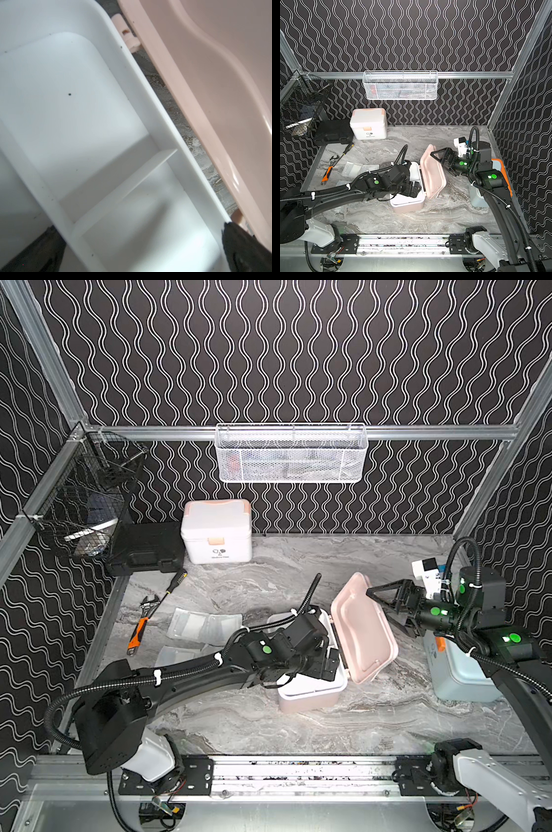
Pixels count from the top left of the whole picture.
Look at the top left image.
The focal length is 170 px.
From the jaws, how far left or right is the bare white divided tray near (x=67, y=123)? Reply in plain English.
Something like 4.8 cm left.
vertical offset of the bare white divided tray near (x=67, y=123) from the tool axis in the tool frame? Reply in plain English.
5.1 cm up relative to the gripper axis.
